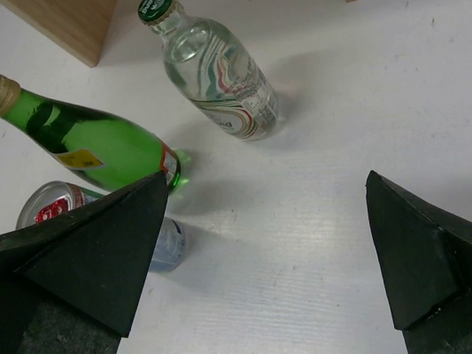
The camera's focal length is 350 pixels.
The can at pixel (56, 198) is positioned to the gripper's left.
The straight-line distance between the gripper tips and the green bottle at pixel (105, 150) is 19.4 cm.
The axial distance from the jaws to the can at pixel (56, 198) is 3.8 cm.
